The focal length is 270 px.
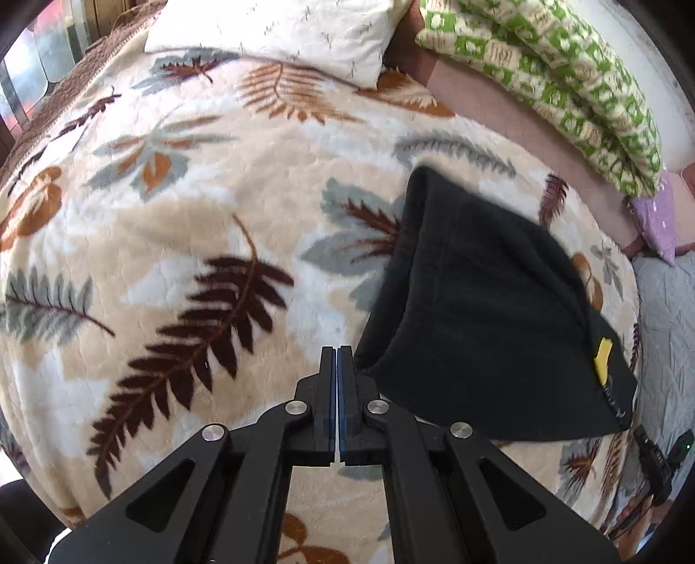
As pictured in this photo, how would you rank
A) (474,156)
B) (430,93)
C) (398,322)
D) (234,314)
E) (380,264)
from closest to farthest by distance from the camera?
(234,314)
(398,322)
(380,264)
(474,156)
(430,93)

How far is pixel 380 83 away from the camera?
1.019ft

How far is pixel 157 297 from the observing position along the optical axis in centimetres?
15.5

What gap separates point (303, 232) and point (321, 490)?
0.620ft

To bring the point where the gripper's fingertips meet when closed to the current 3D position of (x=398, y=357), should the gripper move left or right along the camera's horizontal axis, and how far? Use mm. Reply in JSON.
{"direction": "right", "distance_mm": 45}

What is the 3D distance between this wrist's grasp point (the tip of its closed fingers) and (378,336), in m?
0.060

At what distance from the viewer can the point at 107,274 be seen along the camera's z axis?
0.150 m

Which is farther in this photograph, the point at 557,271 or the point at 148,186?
the point at 557,271

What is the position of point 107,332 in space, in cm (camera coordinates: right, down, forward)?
(-16.1, 3.5, 13.6)

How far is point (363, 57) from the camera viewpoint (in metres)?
0.258

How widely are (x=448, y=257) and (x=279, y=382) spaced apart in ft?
0.532

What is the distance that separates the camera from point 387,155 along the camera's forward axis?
258 mm

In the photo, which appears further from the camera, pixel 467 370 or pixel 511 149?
pixel 511 149

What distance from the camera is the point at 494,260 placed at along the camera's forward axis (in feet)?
0.710

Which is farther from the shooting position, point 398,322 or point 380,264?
point 380,264

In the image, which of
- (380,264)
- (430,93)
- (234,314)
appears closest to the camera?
(234,314)

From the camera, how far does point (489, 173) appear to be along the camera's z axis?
0.973 ft

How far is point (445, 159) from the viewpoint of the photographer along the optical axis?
11.06 inches

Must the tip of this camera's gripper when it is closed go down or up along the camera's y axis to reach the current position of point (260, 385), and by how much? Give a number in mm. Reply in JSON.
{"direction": "down", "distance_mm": 29}

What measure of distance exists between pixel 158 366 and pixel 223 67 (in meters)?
0.387

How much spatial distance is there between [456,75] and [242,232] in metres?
0.421

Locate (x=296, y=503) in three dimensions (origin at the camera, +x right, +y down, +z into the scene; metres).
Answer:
(-0.025, 0.144, 0.131)

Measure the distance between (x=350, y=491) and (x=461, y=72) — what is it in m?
0.546

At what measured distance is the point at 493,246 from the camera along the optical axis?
0.718 feet

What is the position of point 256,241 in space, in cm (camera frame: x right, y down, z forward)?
(-5.7, -3.2, 18.9)

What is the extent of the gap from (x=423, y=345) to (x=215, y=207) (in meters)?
0.190

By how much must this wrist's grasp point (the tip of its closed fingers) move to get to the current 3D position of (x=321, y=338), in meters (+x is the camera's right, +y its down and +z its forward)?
(-0.008, 0.002, 0.046)
